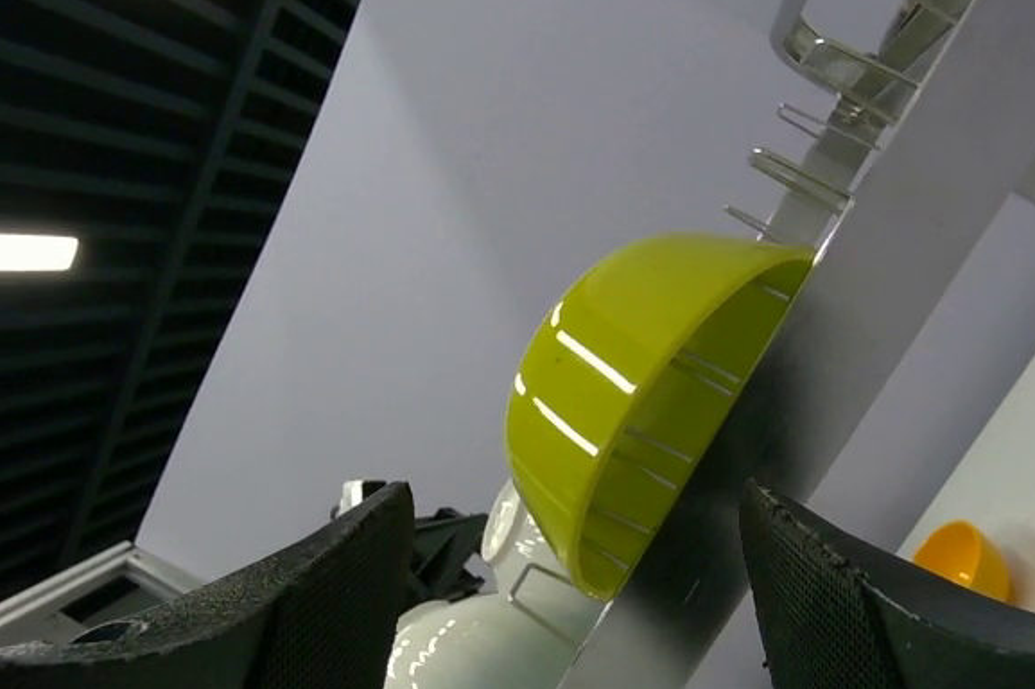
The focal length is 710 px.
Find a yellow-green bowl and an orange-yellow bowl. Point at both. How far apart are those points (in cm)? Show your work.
Yellow-green bowl: pixel (635, 365), depth ~ 16.5 cm
Orange-yellow bowl: pixel (958, 553), depth ~ 65.8 cm
Difference in the image plane ~ 37.4 cm
Depth difference = 65.8 - 16.5 = 49.3 cm
Total distance = sqrt(difference in the image plane**2 + depth difference**2) = sqrt(37.4**2 + 49.3**2) = 61.9 cm
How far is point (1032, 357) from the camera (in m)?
0.83
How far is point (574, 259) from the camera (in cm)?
89.3
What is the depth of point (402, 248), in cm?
92.9
